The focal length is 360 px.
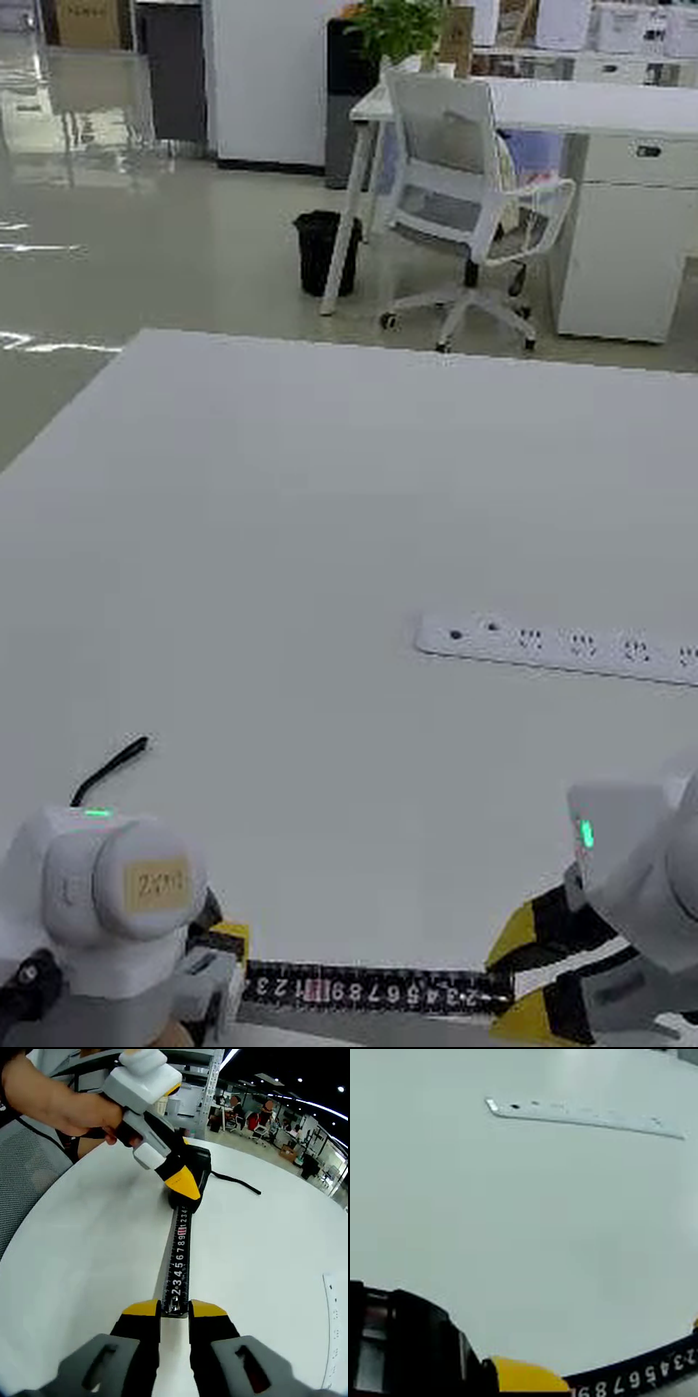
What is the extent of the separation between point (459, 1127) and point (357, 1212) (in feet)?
0.501

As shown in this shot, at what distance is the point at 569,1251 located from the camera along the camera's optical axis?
0.244m

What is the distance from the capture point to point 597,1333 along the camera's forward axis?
7.96 inches

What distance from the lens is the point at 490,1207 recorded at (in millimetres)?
255

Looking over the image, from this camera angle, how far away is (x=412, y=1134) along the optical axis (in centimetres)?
30.4

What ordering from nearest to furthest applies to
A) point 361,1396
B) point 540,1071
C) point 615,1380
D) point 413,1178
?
point 361,1396 < point 615,1380 < point 413,1178 < point 540,1071

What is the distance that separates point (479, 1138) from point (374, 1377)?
27.9cm

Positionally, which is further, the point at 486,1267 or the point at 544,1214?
the point at 544,1214

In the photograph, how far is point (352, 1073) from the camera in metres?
0.391

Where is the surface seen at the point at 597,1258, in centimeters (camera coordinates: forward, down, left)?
(24.7, 2.4, -5.3)

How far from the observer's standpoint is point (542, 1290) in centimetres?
21.3

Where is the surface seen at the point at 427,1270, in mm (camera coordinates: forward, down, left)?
(199, 27, 55)

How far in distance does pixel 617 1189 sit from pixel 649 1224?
0.152ft

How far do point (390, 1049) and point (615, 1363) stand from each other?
1.740 feet

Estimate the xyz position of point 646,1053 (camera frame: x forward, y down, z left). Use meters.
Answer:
(0.957, -0.467, -0.417)

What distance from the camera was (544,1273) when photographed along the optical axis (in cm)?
22.4

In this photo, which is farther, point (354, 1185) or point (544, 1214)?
point (544, 1214)

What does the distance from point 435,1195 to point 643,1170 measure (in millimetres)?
228

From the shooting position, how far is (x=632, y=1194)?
32.2 centimetres

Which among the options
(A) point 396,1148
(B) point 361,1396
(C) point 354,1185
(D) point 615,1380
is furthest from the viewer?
(A) point 396,1148

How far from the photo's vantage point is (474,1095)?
402mm

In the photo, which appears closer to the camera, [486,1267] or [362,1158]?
[486,1267]

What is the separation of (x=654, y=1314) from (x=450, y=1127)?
24.1 centimetres
